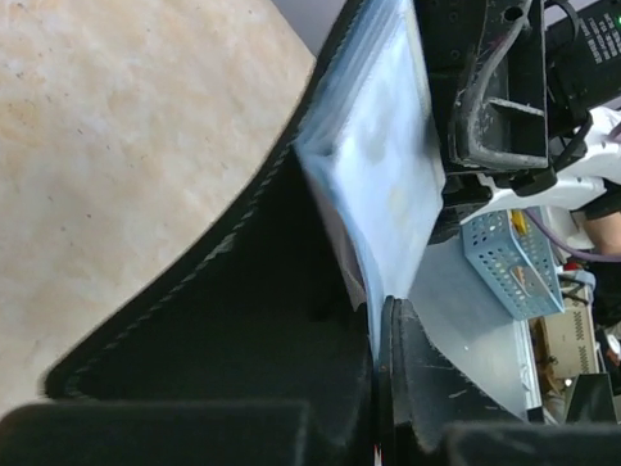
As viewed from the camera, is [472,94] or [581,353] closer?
[472,94]

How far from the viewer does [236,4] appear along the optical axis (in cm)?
57.7

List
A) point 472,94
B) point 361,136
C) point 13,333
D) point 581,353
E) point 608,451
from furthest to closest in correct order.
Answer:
point 581,353 > point 13,333 > point 472,94 > point 361,136 > point 608,451

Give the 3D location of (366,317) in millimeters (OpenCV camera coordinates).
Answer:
(13, 20, 131)

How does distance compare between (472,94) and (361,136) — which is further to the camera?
(472,94)

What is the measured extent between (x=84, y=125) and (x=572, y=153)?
0.328 m

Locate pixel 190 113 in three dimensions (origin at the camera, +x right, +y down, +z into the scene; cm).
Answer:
(-9.1, -9.2, 44.5)

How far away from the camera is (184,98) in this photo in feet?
1.466

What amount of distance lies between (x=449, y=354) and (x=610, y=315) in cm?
416.9

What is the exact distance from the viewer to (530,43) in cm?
23.5

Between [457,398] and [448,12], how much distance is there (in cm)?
22.1

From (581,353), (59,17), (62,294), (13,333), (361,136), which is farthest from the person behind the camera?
(581,353)

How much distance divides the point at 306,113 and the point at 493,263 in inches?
29.48

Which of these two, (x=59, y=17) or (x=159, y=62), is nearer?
(x=59, y=17)

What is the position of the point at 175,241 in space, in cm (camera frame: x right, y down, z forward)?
(-8.7, 0.6, 38.0)

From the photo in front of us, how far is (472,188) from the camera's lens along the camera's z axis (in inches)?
17.34

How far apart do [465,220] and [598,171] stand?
137mm

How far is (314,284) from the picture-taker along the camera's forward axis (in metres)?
0.139

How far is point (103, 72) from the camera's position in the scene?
1.275 feet

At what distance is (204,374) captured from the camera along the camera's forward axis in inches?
5.05

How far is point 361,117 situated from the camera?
0.448 ft

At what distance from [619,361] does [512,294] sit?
3.588 metres

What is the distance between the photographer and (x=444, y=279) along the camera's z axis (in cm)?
73.0
